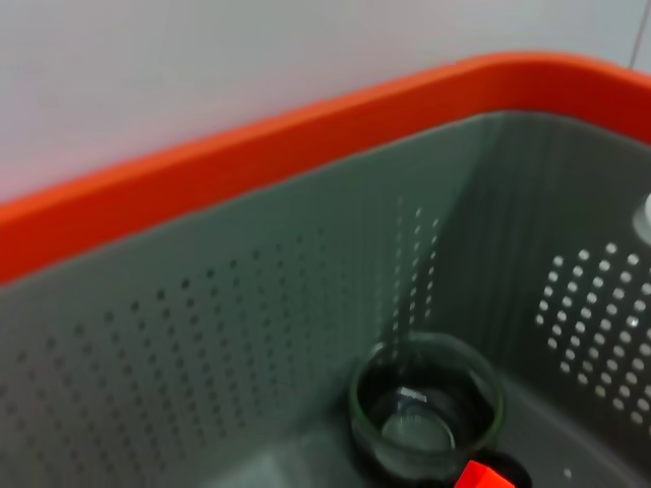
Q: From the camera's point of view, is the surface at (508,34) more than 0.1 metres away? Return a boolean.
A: True
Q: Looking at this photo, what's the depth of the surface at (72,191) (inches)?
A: Roughly 7.5 inches.
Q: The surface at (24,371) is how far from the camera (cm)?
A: The depth is 21.0 centimetres.
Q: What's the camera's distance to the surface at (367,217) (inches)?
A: It's about 10.3 inches away.
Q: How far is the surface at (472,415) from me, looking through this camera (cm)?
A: Approximately 31.4 centimetres.
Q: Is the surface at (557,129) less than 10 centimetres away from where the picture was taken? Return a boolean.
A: False
